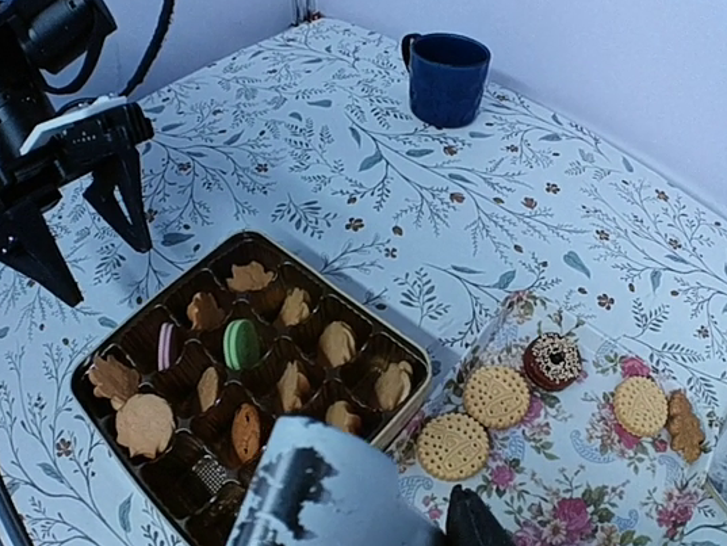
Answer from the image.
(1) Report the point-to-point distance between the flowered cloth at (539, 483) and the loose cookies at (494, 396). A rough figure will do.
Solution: 69 millimeters
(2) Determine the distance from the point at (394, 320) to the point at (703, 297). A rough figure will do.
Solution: 307 millimeters
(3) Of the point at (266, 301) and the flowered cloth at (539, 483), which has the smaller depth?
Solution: The flowered cloth at (539, 483)
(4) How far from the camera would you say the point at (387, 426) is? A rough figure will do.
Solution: 249 millimeters
